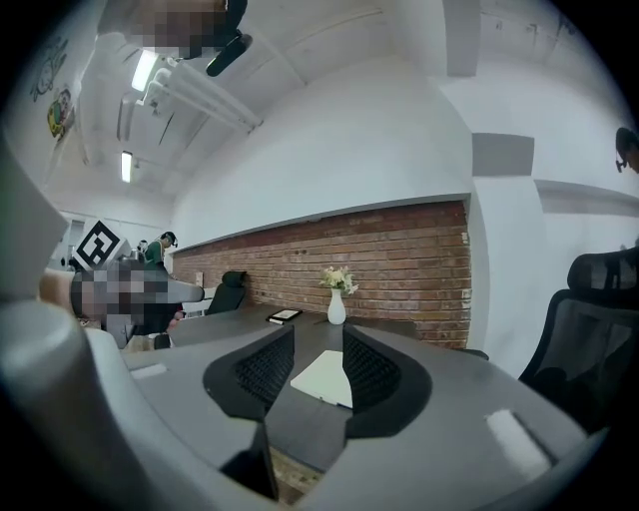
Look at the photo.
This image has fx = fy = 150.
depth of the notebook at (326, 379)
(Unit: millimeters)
approx. 349 millimeters

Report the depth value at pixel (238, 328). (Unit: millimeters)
approx. 709 millimeters

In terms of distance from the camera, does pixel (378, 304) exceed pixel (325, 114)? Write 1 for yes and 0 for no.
0

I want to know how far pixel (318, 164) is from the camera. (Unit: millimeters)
approx. 975 millimeters

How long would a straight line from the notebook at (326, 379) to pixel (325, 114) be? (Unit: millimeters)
approx. 1649 millimeters

